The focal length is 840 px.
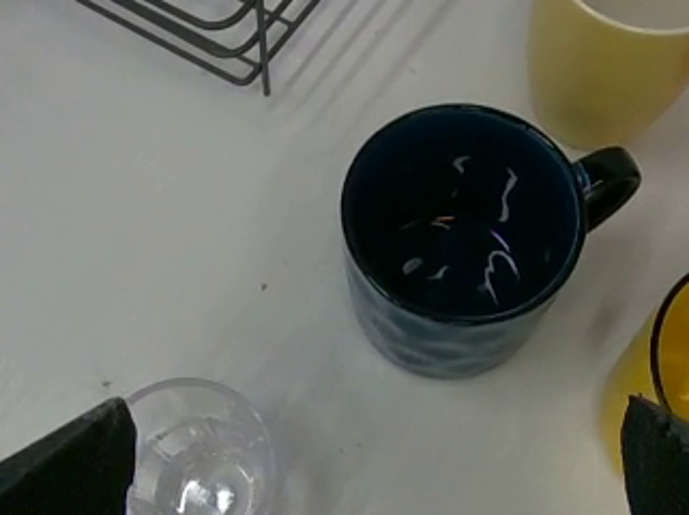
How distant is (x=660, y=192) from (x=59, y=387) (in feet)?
0.950

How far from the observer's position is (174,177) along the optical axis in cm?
40.6

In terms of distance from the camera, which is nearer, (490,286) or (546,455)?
(546,455)

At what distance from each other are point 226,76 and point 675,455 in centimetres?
34.4

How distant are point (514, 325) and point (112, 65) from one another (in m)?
0.254

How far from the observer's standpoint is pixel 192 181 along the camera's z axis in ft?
1.327

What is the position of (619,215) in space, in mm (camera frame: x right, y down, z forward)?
(130, -20, 391)

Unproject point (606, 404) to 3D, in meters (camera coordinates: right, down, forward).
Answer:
(0.109, 0.061, 0.340)

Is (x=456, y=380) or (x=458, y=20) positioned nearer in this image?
(x=456, y=380)

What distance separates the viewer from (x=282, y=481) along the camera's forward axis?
1.129 ft

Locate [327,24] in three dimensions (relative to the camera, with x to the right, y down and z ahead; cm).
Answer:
(-0.8, -12.0, 44.1)

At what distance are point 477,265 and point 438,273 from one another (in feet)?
0.058

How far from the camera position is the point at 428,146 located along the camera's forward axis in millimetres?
328

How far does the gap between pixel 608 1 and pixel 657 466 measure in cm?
29.4

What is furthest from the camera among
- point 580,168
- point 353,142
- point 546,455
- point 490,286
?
point 353,142

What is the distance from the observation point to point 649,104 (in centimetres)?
35.8

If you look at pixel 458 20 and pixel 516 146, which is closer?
pixel 516 146

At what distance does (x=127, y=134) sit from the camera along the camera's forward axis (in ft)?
1.364

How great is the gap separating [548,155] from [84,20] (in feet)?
0.859

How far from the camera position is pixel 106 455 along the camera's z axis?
0.441 ft

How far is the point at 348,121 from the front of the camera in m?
0.417

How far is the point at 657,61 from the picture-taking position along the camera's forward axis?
1.066ft

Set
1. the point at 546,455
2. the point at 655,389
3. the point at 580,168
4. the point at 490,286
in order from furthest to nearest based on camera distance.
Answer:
the point at 490,286 → the point at 546,455 → the point at 580,168 → the point at 655,389
